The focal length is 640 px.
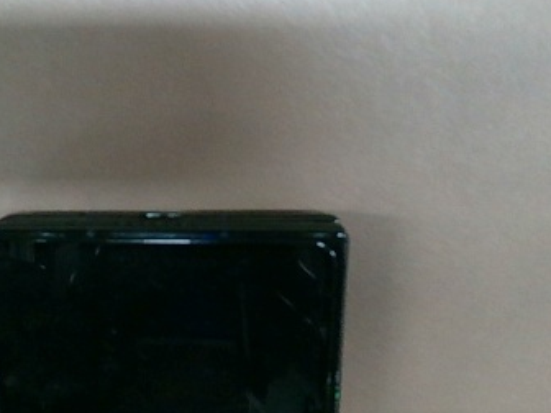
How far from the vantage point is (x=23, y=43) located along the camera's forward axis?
4.43 inches

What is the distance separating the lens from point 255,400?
0.410 feet

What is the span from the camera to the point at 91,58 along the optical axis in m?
0.115

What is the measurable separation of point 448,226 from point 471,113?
0.075ft

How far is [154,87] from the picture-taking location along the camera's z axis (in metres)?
0.118

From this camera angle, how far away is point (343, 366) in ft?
0.460

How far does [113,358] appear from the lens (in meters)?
0.121

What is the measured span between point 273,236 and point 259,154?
17 millimetres

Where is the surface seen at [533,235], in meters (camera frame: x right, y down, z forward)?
(0.052, 0.006, 0.135)

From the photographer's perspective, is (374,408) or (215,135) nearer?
(215,135)

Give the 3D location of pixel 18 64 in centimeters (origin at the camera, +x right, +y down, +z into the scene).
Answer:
(-4.7, -2.6, 11.3)

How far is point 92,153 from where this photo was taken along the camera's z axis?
12.0 cm

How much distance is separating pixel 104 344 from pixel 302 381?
4.0cm

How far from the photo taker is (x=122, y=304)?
0.119 metres

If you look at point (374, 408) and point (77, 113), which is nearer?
point (77, 113)

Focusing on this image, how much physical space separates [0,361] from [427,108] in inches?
3.80

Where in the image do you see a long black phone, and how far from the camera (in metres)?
(161, 405), 0.124 metres
